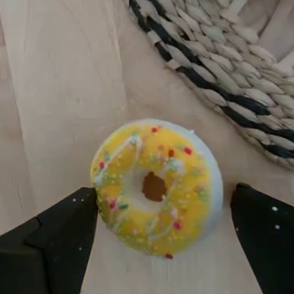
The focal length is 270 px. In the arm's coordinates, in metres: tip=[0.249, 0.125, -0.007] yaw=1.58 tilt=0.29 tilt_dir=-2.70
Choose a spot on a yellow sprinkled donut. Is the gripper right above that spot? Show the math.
Yellow sprinkled donut: pixel (155, 187)
Going straight down, the gripper lands at: (165, 193)
Gap right in the image ≈ -0.004 m
Gap up in the image ≈ 0.006 m
Image right, in the arm's axes = (cos(yaw), sin(yaw)) = (cos(1.58), sin(1.58)) = (-0.009, 1.000)
Image up, in the arm's axes = (-sin(yaw), cos(yaw)) = (-1.000, -0.009)
Move = gap right * image right + gap up * image up = -0.004 * (-0.009, 1.000) + 0.006 * (-1.000, -0.009) = (-0.006, -0.004) m
New position = tip + move = (0.249, 0.125) + (-0.006, -0.004) = (0.243, 0.121) m
Distance to move = sqrt((-0.006)^2 + (-0.004)^2) = 0.007 m
Lined up (within 0.02 m)? 0.007 < 0.02, so yes
